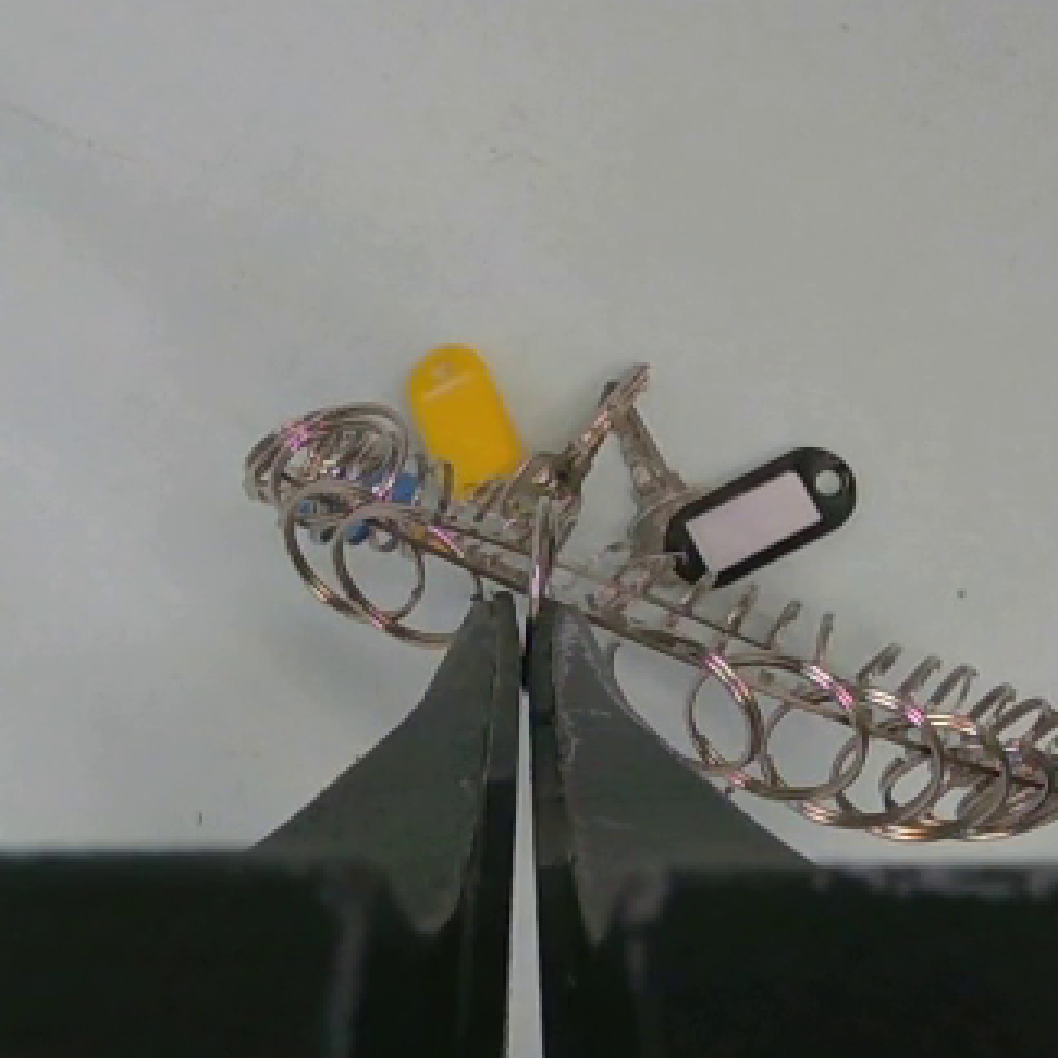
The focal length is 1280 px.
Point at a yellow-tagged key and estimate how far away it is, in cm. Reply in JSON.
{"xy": [452, 393], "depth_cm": 31.8}
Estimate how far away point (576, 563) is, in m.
0.315
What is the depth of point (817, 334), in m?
0.312
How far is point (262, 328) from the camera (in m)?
0.340
